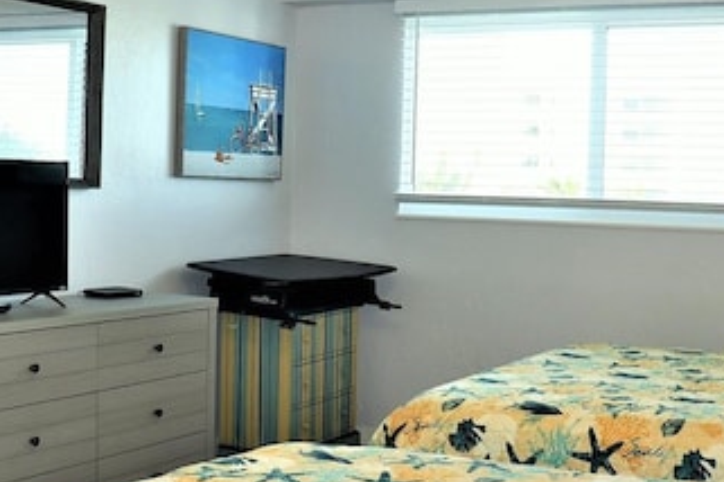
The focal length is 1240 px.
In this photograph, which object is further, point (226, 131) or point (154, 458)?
point (226, 131)

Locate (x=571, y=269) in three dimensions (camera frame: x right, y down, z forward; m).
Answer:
(0.93, 0.13, 5.52)

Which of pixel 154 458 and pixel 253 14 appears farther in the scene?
pixel 253 14

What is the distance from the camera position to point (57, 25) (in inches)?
182

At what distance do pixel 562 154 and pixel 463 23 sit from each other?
0.78 meters

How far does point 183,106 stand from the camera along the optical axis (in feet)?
17.4

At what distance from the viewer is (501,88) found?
226 inches

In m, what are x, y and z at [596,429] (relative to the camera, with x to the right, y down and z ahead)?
(0.63, 0.51, 3.35)

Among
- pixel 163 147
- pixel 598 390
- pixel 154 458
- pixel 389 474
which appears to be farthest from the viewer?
pixel 163 147

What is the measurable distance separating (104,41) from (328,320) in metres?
1.59

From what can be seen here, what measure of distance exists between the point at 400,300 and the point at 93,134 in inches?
71.5

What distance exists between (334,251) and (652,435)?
299cm

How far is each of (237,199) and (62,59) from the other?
1328 millimetres

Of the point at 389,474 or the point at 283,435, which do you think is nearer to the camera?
the point at 389,474

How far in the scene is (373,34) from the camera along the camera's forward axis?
5.96 metres

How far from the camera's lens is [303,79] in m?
6.13

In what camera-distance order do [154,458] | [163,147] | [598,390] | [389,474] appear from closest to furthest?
1. [389,474]
2. [598,390]
3. [154,458]
4. [163,147]

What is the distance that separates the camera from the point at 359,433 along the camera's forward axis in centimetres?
600

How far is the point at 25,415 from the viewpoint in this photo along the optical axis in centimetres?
389

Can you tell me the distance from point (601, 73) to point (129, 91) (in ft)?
6.74

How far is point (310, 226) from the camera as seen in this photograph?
6.17m

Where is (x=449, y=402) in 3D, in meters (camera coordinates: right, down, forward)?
(0.25, 0.46, 3.53)

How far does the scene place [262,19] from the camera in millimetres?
5878
